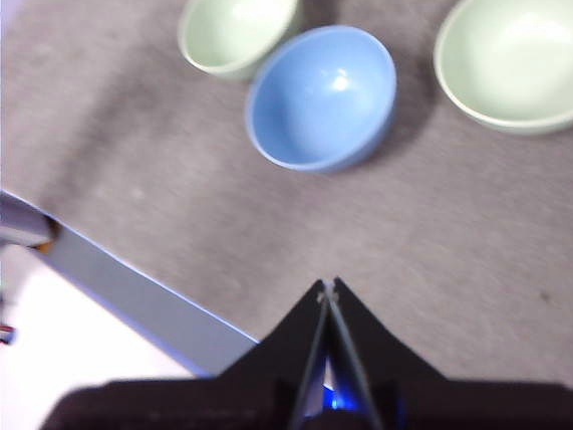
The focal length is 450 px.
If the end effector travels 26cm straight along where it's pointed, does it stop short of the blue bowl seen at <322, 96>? Yes.
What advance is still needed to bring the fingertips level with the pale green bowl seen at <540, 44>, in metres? 0.282m.
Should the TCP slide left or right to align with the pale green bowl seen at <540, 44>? Right.
